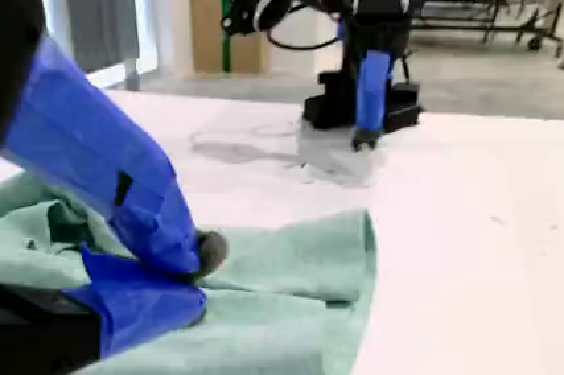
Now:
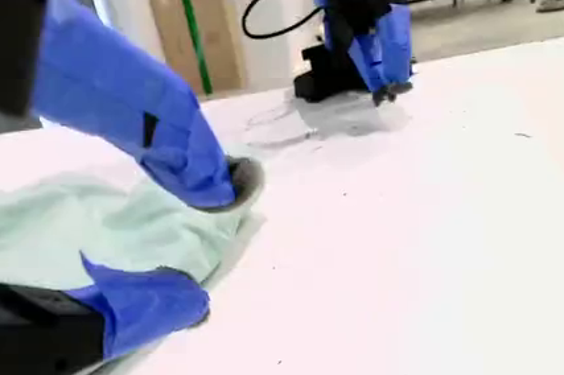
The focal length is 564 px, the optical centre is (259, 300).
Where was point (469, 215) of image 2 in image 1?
[425, 296]
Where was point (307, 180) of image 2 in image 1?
[290, 216]
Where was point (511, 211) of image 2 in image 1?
[462, 301]
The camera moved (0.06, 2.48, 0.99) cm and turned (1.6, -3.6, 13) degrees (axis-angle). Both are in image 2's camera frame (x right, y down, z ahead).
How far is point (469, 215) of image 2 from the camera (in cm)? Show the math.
Match in image 1: (425, 296)
Lens distortion: too large to triangulate
Estimated depth ≈ 23.2 cm
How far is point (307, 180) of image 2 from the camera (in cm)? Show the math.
Match in image 1: (290, 216)
Lens distortion: too large to triangulate
Estimated depth ≈ 31.6 cm
